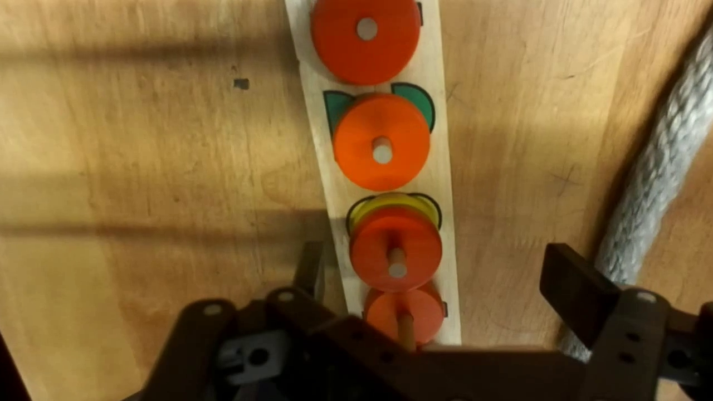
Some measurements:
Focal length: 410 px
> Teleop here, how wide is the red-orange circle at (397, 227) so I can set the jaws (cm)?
4 cm
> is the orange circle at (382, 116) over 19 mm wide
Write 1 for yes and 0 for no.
1
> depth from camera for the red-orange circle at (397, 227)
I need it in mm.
153 mm
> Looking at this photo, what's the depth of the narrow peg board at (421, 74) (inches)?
6 in
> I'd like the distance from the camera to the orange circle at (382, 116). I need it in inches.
6 in
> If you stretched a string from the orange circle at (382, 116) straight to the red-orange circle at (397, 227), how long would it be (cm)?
4 cm
